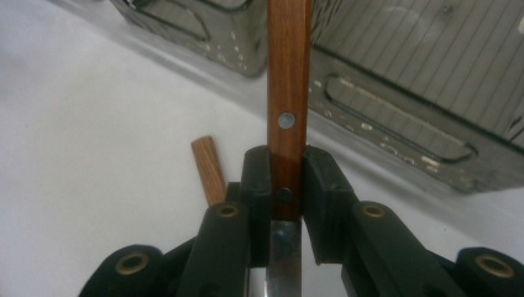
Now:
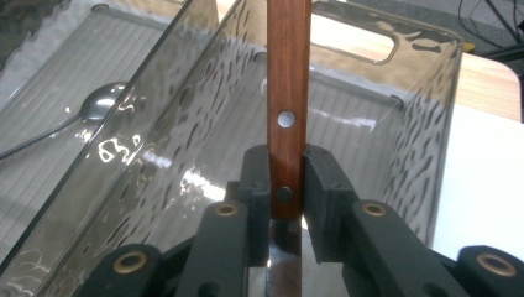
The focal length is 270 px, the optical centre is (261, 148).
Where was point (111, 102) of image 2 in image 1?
out of view
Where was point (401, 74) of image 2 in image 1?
out of view
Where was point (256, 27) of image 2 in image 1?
out of view
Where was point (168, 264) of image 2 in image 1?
on the gripper
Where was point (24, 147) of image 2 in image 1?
out of view
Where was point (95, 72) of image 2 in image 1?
out of view
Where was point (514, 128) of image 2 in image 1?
out of view
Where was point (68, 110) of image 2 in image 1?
out of view
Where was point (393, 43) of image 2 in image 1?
out of view
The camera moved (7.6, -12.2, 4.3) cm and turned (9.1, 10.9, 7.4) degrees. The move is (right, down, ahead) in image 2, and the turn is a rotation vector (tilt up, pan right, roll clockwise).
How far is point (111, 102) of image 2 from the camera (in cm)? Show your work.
Match in image 1: out of view, so can't triangulate
Depth by eye ≈ 23.7 cm
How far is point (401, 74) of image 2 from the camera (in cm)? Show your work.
Match in image 1: out of view, so can't triangulate
Depth by eye ≈ 22.8 cm
